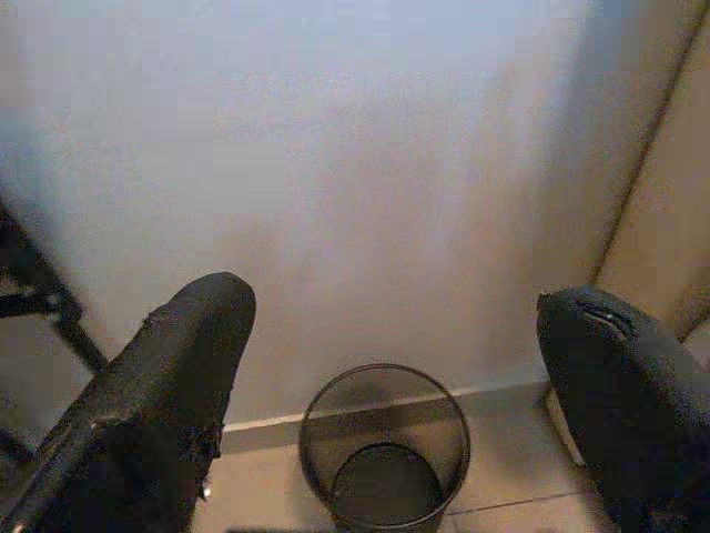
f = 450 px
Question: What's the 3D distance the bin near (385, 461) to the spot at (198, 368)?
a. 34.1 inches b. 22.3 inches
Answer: a. 34.1 inches

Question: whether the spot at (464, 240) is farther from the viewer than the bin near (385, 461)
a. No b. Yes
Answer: a. No

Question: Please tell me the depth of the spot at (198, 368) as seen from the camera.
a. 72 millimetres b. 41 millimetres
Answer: a. 72 millimetres

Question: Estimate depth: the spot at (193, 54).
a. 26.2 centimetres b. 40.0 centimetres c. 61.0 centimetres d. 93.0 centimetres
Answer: b. 40.0 centimetres

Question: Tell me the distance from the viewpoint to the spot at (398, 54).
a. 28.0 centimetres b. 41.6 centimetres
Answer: b. 41.6 centimetres

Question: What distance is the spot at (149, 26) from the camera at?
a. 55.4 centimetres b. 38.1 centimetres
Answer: b. 38.1 centimetres

